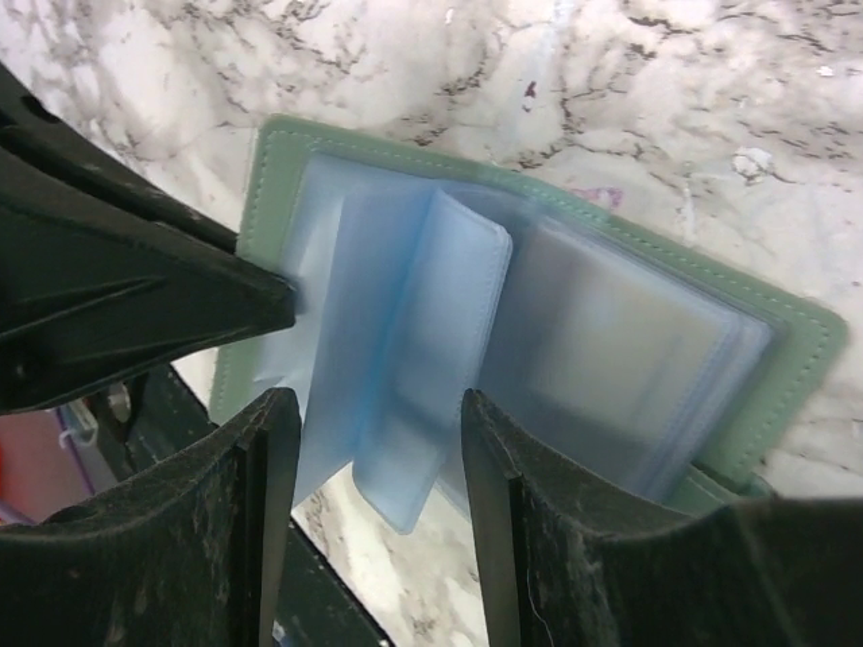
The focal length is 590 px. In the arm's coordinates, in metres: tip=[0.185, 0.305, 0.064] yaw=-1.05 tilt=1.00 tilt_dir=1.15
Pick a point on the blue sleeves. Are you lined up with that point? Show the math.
Blue sleeves: at (430, 337)
Going straight down, the gripper lands at: (414, 391)
Offset right in the picture ≈ 0.007 m
Offset up in the picture ≈ 0.016 m
Picture right, in the arm's axes = (cos(yaw), sin(yaw)) = (cos(-1.05), sin(-1.05)) = (0.498, -0.867)
Picture up, in the arm's axes = (-sin(yaw), cos(yaw)) = (0.867, 0.498)
Move = offset right × picture right + offset up × picture up = 0.007 × (0.498, -0.867) + 0.016 × (0.867, 0.498) = (0.017, 0.002) m
Goal = tip + move = (0.185, 0.305) + (0.017, 0.002) = (0.202, 0.307) m
Distance to move = √(0.017² + 0.002²) = 0.017 m
Lined up (within 0.02 m)? 0.017 < 0.02, so yes
